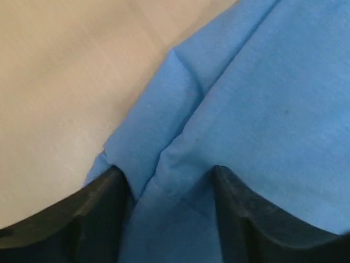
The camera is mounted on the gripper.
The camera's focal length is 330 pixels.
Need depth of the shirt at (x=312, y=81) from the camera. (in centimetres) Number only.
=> 14
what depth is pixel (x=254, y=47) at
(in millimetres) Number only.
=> 135
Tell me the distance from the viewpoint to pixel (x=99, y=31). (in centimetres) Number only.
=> 14
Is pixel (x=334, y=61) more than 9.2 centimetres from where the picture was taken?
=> Yes.
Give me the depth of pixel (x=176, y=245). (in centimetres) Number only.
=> 15
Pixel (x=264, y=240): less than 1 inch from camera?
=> No.
